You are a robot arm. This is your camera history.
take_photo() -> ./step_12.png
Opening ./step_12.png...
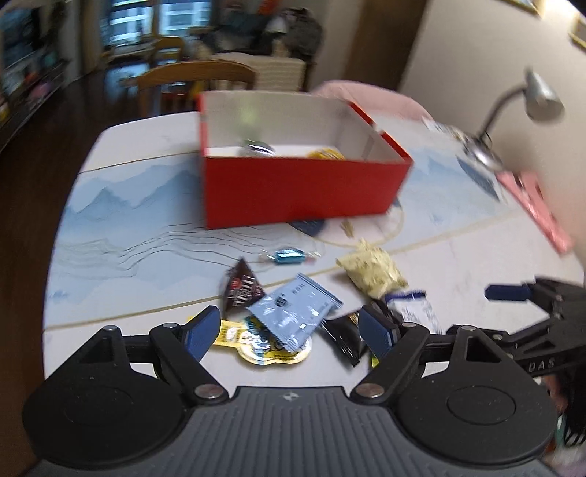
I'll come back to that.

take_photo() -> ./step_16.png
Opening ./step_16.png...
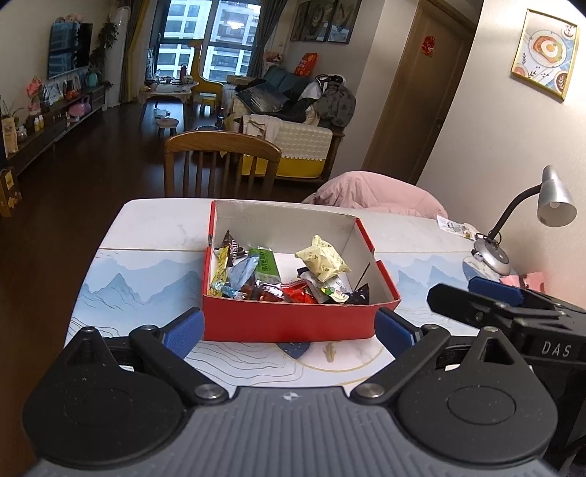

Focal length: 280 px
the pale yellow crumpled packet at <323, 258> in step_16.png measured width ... 6.5 cm
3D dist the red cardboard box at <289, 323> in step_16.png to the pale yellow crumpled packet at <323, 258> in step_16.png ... 11.8 cm
